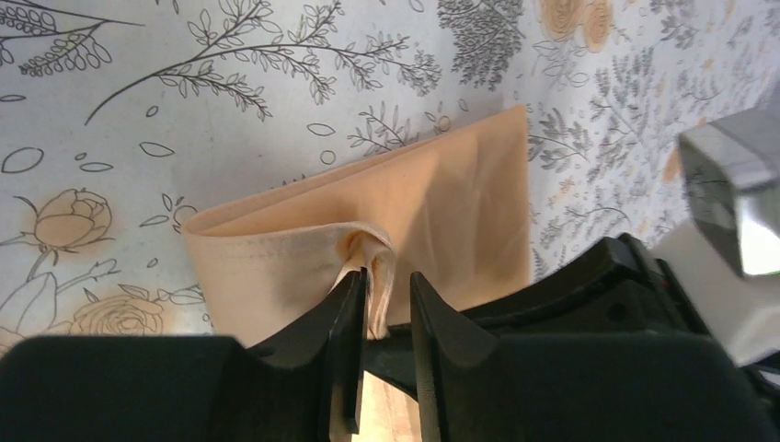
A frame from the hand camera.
Question: Determine the axial distance between the fingertips and the peach-orange cloth napkin at (418,209).
[A] 40 millimetres
[B] 8 millimetres
[C] 88 millimetres
[D] 18 millimetres
Answer: A

